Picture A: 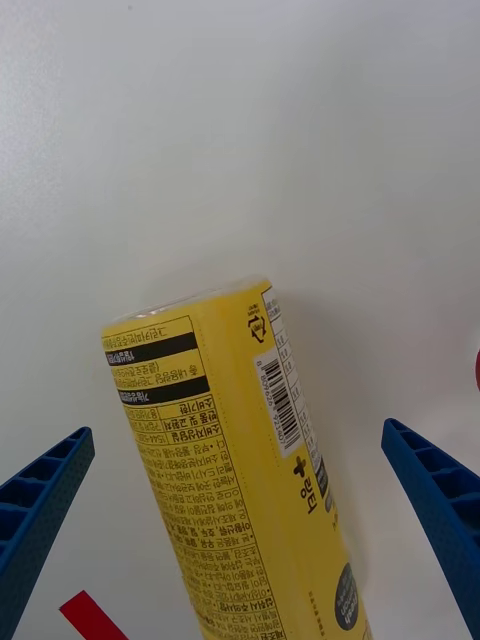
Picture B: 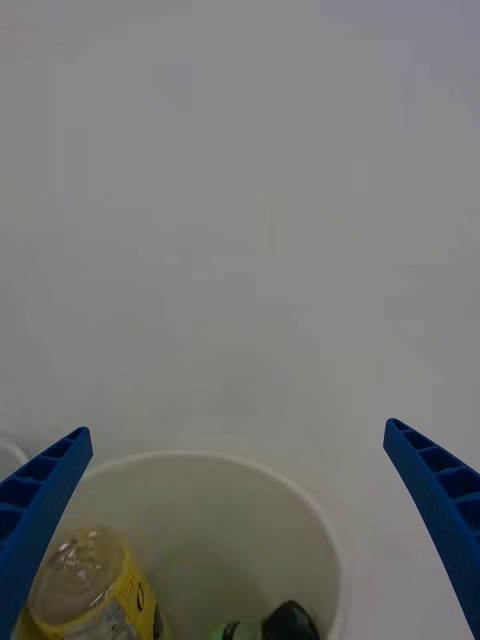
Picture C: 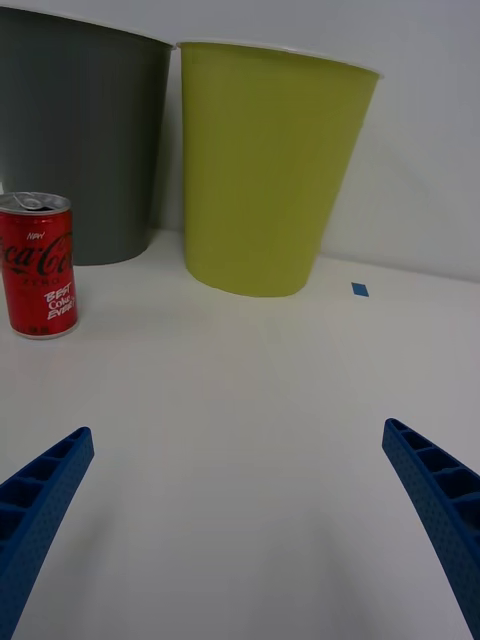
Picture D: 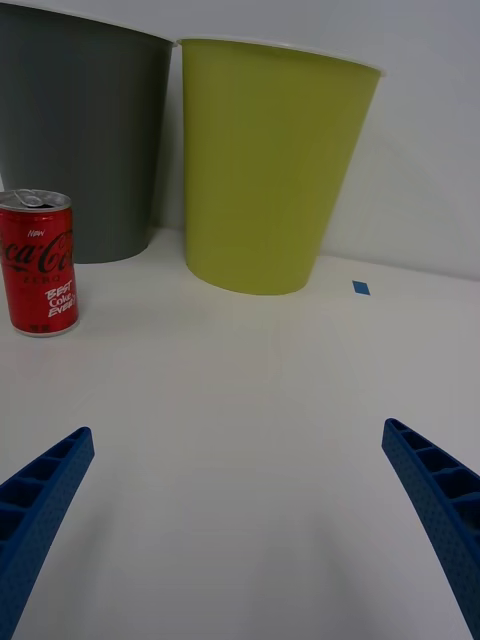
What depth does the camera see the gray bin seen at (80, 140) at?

368 millimetres.

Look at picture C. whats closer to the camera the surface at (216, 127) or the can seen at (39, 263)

The can seen at (39, 263).

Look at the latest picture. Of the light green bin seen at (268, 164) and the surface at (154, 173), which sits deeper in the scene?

The surface at (154, 173).

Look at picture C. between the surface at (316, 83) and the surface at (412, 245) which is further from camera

The surface at (412, 245).

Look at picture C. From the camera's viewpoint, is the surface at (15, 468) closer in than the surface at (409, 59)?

Yes.

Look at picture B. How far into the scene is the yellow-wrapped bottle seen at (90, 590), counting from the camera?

218 millimetres.

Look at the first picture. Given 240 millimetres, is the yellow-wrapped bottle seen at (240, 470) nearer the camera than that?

Yes.

